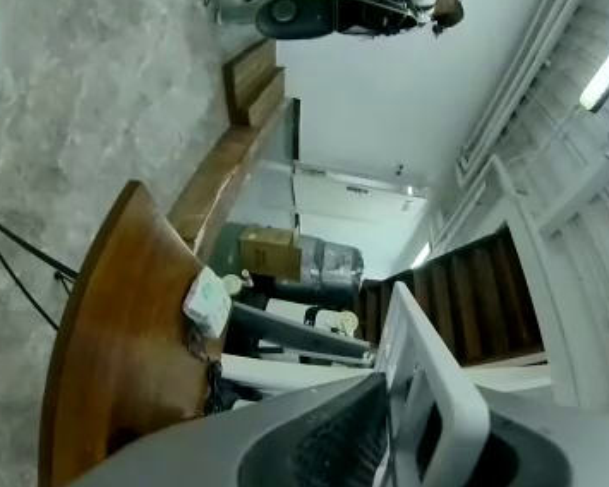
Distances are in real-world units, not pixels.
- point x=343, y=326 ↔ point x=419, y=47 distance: 2.70 m
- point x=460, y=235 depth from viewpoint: 2.98 m
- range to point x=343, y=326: 1.39 m
